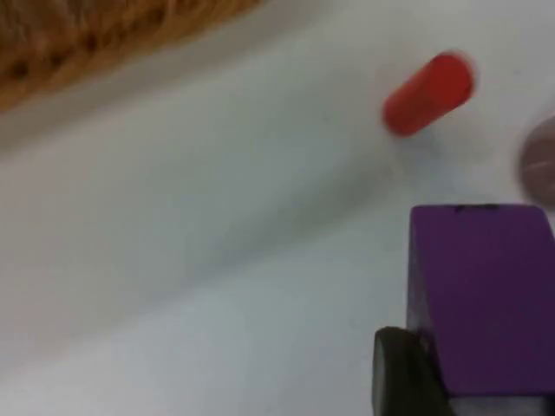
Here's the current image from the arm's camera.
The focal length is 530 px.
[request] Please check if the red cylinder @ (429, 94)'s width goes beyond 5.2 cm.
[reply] Nope.
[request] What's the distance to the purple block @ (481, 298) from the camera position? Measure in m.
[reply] 0.114 m.
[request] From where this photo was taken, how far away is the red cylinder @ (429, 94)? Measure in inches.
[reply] 11.1 in.
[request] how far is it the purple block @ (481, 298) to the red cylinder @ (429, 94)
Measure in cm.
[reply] 19.3 cm.
